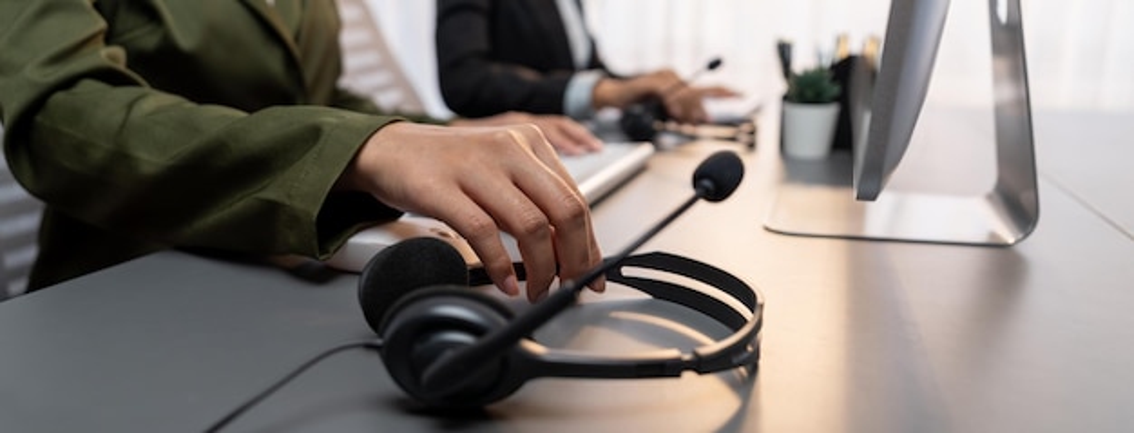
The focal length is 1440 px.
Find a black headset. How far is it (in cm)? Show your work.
Pixel: (464, 317)
Endpoints: (366, 321), (758, 328)
Size in pixels = √((758 − 366)² + (328 − 321)²) = 392 px
Real size ≈ 16.6 cm
Distance = focal length × real size ÷ size in pixels = 1440 × 16.6 ÷ 392 = 61.0 cm
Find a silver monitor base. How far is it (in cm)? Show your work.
Pixel: (888, 212)
Endpoints: (776, 198), (1033, 227)
Size in pixels = √((1033 − 776)² + (227 − 198)²) = 259 px
Real size ≈ 18.0 cm
Distance = focal length × real size ÷ size in pixels = 1440 × 18.0 ÷ 259 = 100.1 cm
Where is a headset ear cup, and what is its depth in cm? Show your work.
Pixel: (441, 336)
Endpoints: (392, 308), (515, 388)
Size in pixels = √((515 − 392)² + (388 − 308)²) = 147 px
Real size ≈ 6.2 cm
Distance = focal length × real size ÷ size in pixels = 1440 × 6.2 ÷ 147 = 60.7 cm
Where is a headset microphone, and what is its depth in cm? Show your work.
Pixel: (524, 325)
Endpoints: (430, 390), (741, 165)
Size in pixels = √((741 − 430)² + (390 − 165)²) = 384 px
Real size ≈ 15.7 cm
Distance = focal length × real size ÷ size in pixels = 1440 × 15.7 ÷ 384 = 58.9 cm
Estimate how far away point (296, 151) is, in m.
0.819
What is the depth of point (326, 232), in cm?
82.1
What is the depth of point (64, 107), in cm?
88.0
